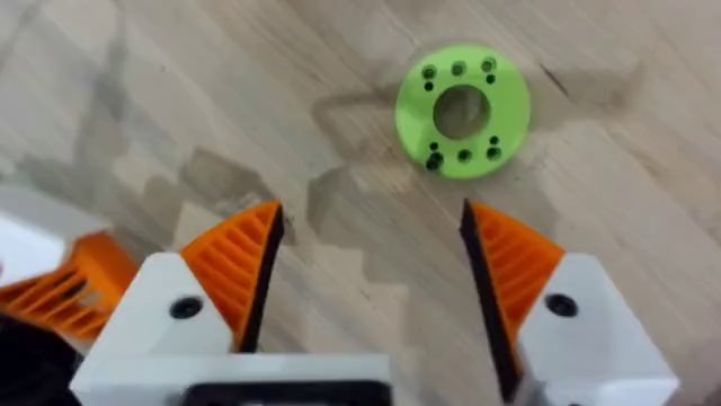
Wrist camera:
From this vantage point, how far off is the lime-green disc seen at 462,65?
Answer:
27.5 cm.
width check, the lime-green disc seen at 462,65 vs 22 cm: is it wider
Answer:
No.
